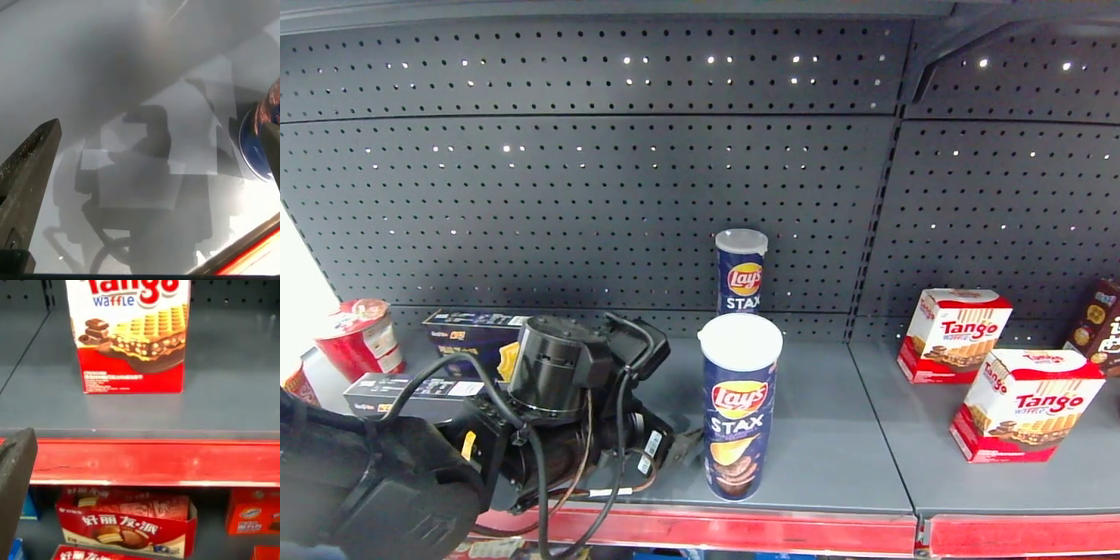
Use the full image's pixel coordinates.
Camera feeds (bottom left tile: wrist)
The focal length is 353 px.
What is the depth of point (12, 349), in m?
0.382
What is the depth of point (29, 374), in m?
0.338
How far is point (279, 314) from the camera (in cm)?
46.1
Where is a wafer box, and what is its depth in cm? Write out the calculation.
Pixel: (133, 323)
Endpoints: (71, 326), (187, 326)
Span in the image = 187 - 71 = 116 px
Physical span ≈ 9.1 cm
Depth = focal length · physical span / span in the image = 353 · 9.1 / 116 = 27.7 cm
